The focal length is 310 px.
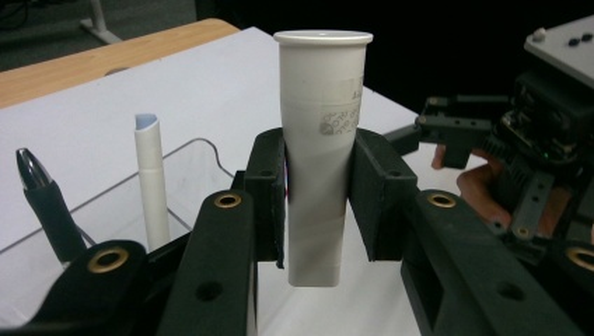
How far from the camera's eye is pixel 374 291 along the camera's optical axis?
10.14 inches

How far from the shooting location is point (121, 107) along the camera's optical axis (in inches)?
13.76

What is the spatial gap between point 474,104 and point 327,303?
187mm

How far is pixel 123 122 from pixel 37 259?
223mm

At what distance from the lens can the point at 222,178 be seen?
0.678 ft

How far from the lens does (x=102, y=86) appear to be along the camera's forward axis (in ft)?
1.205

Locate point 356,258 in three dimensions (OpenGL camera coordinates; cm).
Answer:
(5.4, -8.2, -27.6)

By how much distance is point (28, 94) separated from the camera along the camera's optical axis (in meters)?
0.361

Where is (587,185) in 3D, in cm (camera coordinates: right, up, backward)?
(16.2, -0.9, -16.8)

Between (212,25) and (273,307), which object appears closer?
(273,307)

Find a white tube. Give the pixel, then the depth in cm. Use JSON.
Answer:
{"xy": [322, 140], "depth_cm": 8.5}

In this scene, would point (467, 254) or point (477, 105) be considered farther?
point (477, 105)

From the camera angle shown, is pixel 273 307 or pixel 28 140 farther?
pixel 28 140

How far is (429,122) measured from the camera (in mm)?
215

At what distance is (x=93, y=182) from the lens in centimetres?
27.6

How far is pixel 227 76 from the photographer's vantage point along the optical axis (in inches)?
17.03

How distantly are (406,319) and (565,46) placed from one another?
0.214 m

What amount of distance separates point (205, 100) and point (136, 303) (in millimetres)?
362
